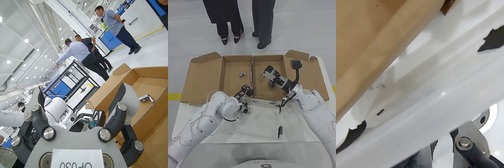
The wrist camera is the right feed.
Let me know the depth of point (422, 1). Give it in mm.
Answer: I'd say 57 mm.
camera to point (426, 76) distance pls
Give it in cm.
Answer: Close to 12.7 cm.
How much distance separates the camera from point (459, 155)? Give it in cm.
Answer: I'd say 8.0 cm.
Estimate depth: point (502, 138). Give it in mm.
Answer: 139 mm.
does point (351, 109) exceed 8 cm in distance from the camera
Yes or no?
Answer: yes
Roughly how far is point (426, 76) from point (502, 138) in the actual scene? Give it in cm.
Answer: It comes to 9.7 cm.
